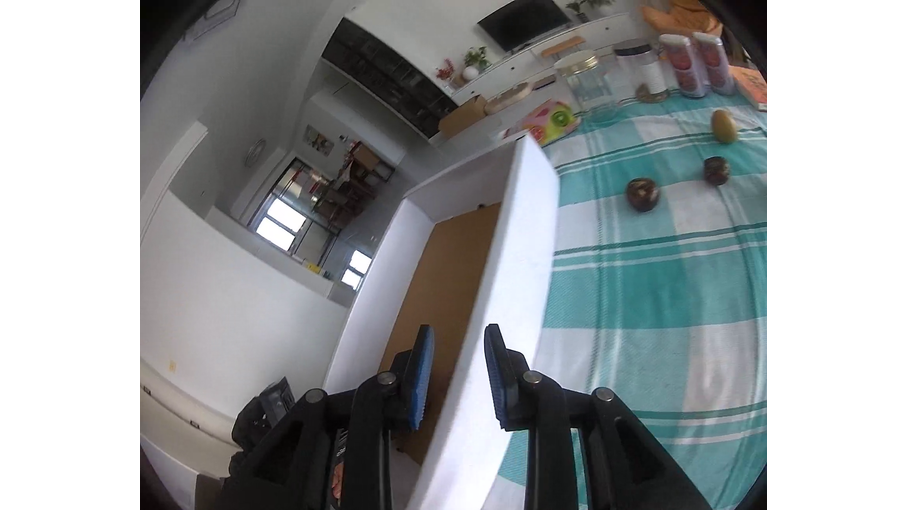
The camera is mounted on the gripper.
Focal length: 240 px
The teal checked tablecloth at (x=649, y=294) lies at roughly 0.177 m from the camera.
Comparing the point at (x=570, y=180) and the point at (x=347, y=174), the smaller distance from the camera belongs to the point at (x=570, y=180).
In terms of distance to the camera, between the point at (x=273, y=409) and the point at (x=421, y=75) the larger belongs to the point at (x=421, y=75).
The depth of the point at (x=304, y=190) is 3.890 m.
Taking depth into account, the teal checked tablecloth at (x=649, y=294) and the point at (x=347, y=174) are 4.207 m apart.
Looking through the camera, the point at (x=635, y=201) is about 0.219 m away.
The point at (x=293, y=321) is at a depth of 1.533 m.
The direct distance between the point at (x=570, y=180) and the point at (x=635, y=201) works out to 0.121 m.
